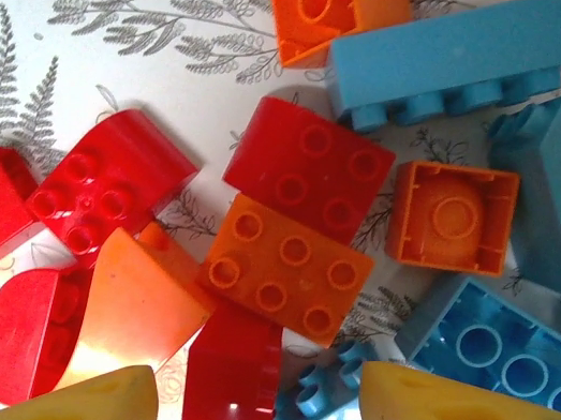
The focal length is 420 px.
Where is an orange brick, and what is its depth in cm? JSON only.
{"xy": [321, 3], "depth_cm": 12.7}
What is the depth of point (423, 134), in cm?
14.2
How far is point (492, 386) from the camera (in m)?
0.125
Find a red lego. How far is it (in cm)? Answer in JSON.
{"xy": [309, 169], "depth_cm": 12.7}
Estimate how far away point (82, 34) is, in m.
0.151
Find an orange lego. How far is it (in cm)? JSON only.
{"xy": [452, 215], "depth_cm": 12.7}
